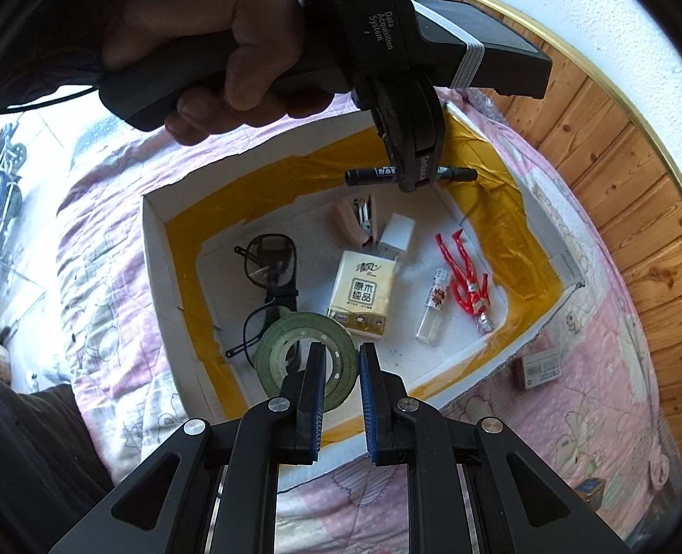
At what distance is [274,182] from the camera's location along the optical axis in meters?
0.248

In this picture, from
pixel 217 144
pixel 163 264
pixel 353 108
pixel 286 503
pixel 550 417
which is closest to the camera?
pixel 163 264

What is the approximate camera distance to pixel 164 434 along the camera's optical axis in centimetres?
21.1

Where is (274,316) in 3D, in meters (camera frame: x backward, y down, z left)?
(-0.258, 0.038, 0.063)

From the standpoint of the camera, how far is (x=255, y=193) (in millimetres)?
247

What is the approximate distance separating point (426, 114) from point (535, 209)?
0.181 meters

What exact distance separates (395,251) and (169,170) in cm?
33.5

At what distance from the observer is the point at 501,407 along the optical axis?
243 millimetres

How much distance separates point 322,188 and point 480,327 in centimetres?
22.8

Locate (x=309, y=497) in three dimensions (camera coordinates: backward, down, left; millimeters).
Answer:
(-203, 213, 30)

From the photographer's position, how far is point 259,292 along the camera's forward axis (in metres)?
0.271

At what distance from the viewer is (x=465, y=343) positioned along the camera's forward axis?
0.873ft

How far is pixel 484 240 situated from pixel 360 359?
0.805ft

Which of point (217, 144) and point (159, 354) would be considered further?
point (217, 144)

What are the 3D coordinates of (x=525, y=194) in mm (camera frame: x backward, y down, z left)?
(-203, -76, -167)

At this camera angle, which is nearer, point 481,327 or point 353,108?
point 481,327

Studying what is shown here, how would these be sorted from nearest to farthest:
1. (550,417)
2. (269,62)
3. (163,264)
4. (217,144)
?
1. (269,62)
2. (163,264)
3. (550,417)
4. (217,144)

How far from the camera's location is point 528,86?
0.086m

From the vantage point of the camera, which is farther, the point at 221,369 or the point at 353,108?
the point at 353,108

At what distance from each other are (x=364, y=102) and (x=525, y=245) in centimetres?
22.0

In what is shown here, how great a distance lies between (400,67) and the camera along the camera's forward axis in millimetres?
78

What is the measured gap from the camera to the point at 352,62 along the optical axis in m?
0.078

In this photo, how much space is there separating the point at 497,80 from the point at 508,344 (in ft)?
0.559
